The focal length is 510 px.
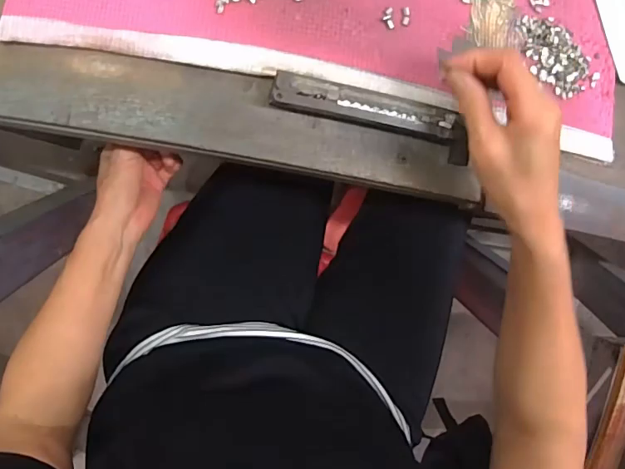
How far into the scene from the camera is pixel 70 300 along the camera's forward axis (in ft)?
1.306

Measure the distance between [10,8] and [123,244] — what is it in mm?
223

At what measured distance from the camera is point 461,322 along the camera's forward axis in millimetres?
941

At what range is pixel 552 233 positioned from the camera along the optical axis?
0.321 metres

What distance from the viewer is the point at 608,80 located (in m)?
0.403

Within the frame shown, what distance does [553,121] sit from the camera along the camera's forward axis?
287 mm

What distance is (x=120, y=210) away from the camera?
426 mm

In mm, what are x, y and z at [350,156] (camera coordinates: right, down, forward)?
(28, -59, 382)

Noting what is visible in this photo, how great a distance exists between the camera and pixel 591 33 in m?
0.396

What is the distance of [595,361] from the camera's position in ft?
1.795

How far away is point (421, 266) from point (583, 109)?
0.756 feet

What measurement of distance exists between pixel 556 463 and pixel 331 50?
1.170ft

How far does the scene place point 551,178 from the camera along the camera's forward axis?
0.305 m

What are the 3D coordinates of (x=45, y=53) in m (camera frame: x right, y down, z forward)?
(-0.198, -0.133, 0.326)

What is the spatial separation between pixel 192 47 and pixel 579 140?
1.084 ft

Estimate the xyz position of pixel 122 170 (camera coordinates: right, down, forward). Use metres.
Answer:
(-0.166, -0.055, 0.425)
